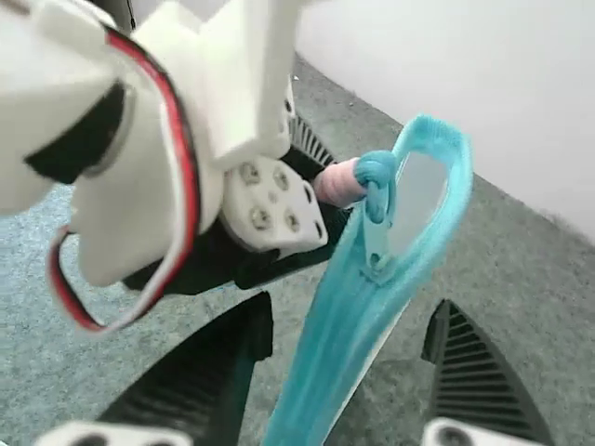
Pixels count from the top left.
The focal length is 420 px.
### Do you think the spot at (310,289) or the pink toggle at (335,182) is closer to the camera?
The pink toggle at (335,182) is the nearer one.

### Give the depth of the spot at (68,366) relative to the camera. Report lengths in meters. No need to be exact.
It's about 0.31 meters away.

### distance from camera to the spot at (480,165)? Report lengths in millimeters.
It's roughly 493 millimeters from the lens.

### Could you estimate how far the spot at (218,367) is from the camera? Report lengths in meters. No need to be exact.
0.09 meters, roughly.

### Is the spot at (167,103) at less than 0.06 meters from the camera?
no

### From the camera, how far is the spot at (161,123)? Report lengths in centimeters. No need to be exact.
Somewhere near 8 centimeters.

